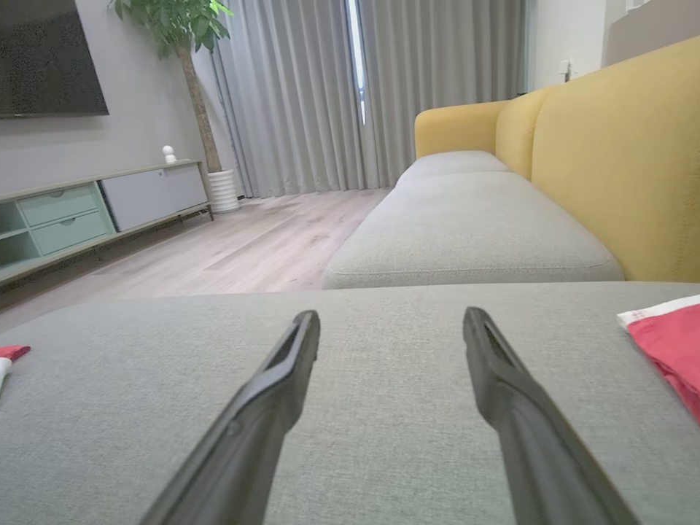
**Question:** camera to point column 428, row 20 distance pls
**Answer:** 3.203 meters

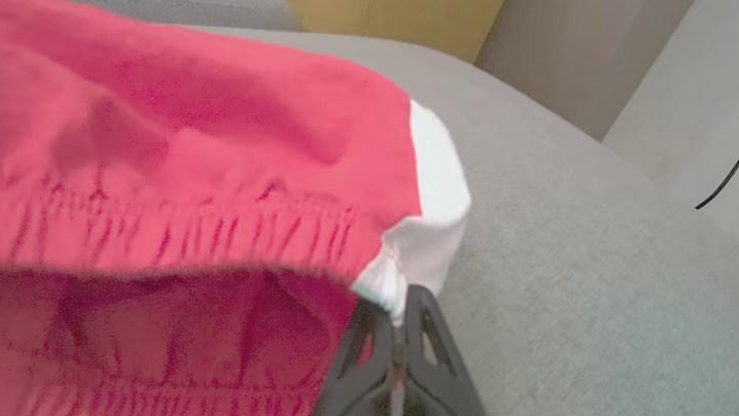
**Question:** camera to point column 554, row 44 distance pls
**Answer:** 0.774 meters

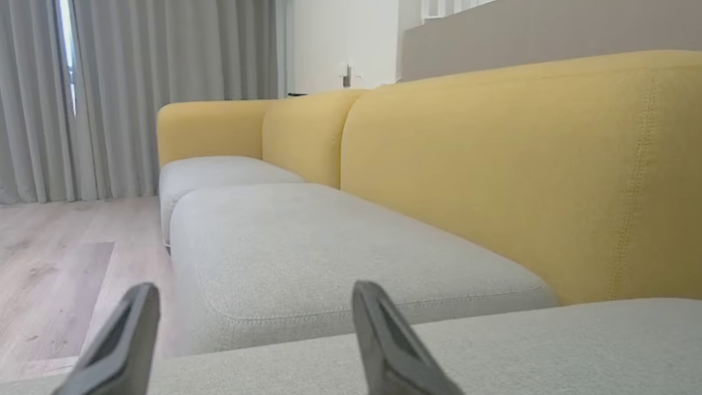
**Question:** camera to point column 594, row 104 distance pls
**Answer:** 0.829 meters

